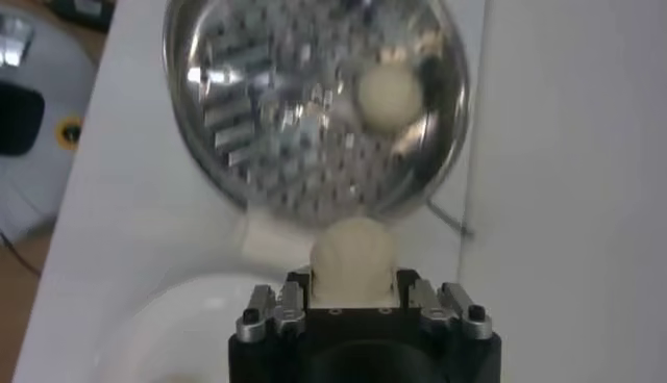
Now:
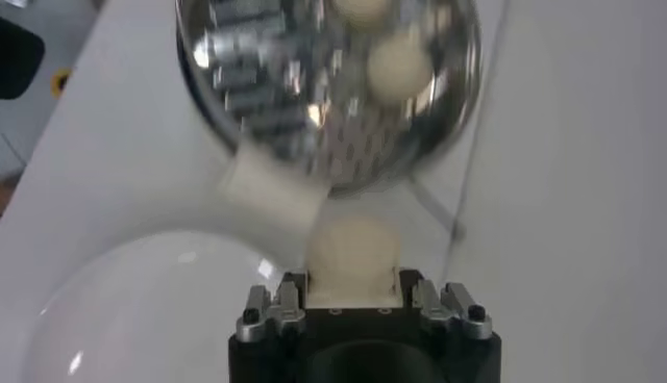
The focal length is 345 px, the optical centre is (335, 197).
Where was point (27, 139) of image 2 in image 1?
[42, 192]
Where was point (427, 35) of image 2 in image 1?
[414, 61]
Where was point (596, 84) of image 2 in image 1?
[590, 71]
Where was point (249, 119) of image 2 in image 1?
[252, 169]
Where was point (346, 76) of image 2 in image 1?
[338, 106]
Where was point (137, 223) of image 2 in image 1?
[160, 273]
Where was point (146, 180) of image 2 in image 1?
[162, 231]
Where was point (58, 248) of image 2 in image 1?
[91, 309]
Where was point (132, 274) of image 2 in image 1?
[163, 323]
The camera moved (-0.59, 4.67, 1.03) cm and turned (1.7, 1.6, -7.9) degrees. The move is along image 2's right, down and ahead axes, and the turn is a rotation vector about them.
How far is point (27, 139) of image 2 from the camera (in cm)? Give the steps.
Same point in image 1: (42, 192)
Lens distortion: small
Without the rotation = (42, 192) rotated by (-1.7, -1.6, 7.9) degrees = (28, 160)
Shift in y = 160 − 139 = 21 px
Pixels from centre = 160 − 197 = -37 px
Depth = (focal length × move down − pixels from centre × move ahead) / shift = (345 × 4.67 − (-37) × 1.03) / 21 = (1611.15 − (-38.11)) / 21 = 1649.26 / 21 = 78.5 cm
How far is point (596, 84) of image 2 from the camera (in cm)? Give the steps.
Same point in image 1: (590, 71)
Lens distortion: small
Without the rotation = (590, 71) rotated by (-1.7, -1.6, 7.9) degrees = (587, 119)
Shift in y = 119 − 84 = 35 px
Pixels from centre = 119 − 197 = -78 px
Depth = (focal length × move down − pixels from centre × move ahead) / shift = (345 × 4.67 − (-78) × 1.03) / 35 = (1611.15 − (-80.34)) / 35 = 1691.49 / 35 = 48.3 cm
